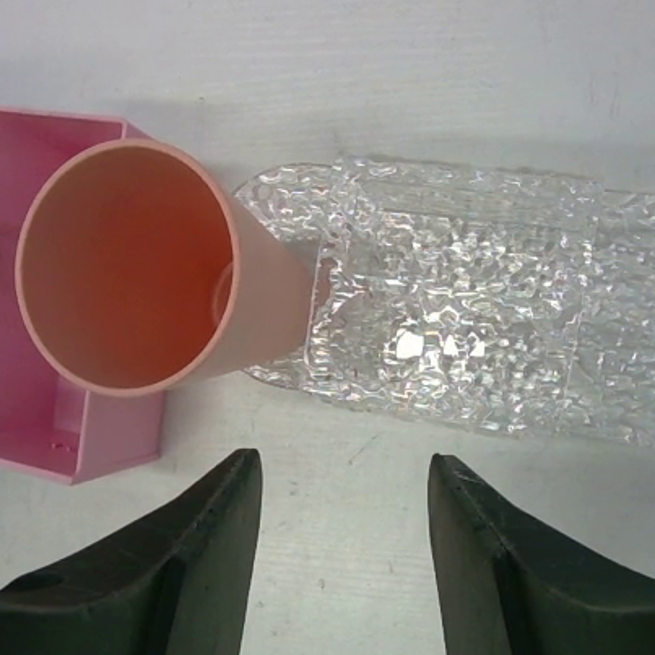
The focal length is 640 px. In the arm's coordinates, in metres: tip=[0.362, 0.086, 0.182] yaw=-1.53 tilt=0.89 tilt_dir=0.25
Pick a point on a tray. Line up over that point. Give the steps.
Tray: at (553, 309)
Where the gripper would land: (432, 423)
Offset right in the image ≈ 0.057 m
Offset up in the image ≈ 0.056 m
Image right, in the arm's axes = (cos(yaw), sin(yaw)) = (cos(-1.53), sin(-1.53)) = (0.041, -0.999)
Image up, in the arm's axes = (-sin(yaw), cos(yaw)) = (0.999, 0.041)
Move = offset right × image right + offset up × image up = 0.057 × (0.041, -0.999) + 0.056 × (0.999, 0.041) = (0.058, -0.055) m
Goal = tip + move = (0.362, 0.086) + (0.058, -0.055) = (0.420, 0.031) m
Distance to move = √(0.058² + (-0.055)²) = 0.080 m
Lined up before moving (within 0.02 m)? 0.080 ≥ 0.02, so no
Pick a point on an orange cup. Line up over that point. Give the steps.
Orange cup: at (130, 268)
Where the gripper would land: (432, 423)
Offset right in the image ≈ -0.122 m
Offset up in the image ≈ 0.069 m
Image right, in the arm's axes = (cos(yaw), sin(yaw)) = (cos(-1.53), sin(-1.53)) = (0.041, -0.999)
Image up, in the arm's axes = (-sin(yaw), cos(yaw)) = (0.999, 0.041)
Move = offset right × image right + offset up × image up = -0.122 × (0.041, -0.999) + 0.069 × (0.999, 0.041) = (0.064, 0.125) m
Goal = tip + move = (0.362, 0.086) + (0.064, 0.125) = (0.426, 0.211) m
Distance to move = √(0.064² + 0.125²) = 0.140 m
Lined up before moving (within 0.02 m)? 0.140 ≥ 0.02, so no
